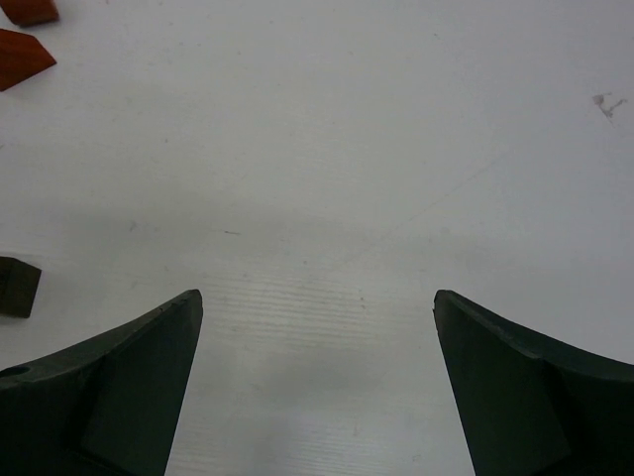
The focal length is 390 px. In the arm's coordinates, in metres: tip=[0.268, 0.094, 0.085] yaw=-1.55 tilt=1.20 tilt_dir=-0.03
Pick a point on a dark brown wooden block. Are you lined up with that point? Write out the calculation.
Dark brown wooden block: at (18, 277)
Where the gripper would land if lowered straight down: (301, 322)
Error right in the image ≈ -0.156 m
Error up in the image ≈ 0.018 m
Image right, in the arm's axes = (cos(yaw), sin(yaw)) = (cos(-1.55), sin(-1.55)) = (0.021, -1.000)
Image up, in the arm's axes = (-sin(yaw), cos(yaw)) = (1.000, 0.021)
Move = error right × image right + error up × image up = -0.156 × (0.021, -1.000) + 0.018 × (1.000, 0.021) = (0.015, 0.156) m
New position = tip + move = (0.268, 0.094) + (0.015, 0.156) = (0.283, 0.250) m
Length of the move = √(0.015² + 0.156²) = 0.157 m
Lined up (within 0.02 m)? 0.157 ≥ 0.02, so no
